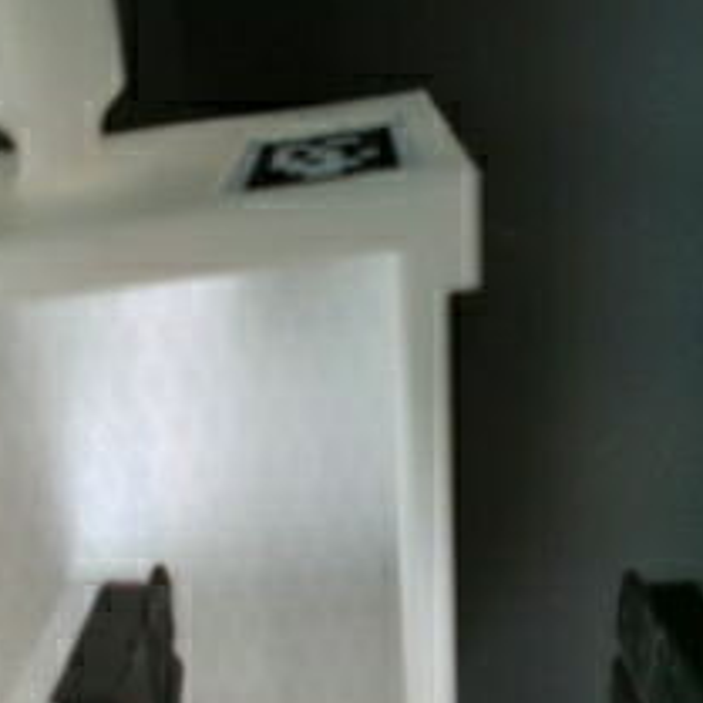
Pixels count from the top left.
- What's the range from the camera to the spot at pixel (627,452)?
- Its depth is about 11.6 centimeters.
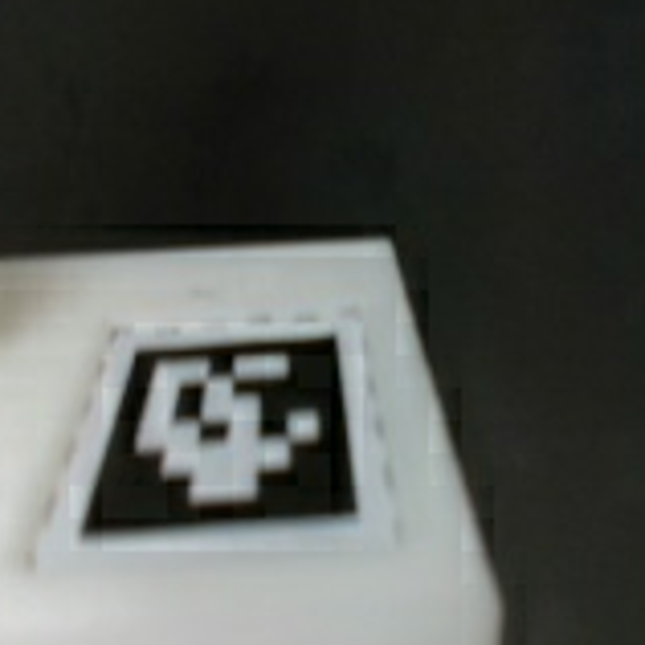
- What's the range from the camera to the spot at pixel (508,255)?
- Its depth is about 13.5 centimeters.
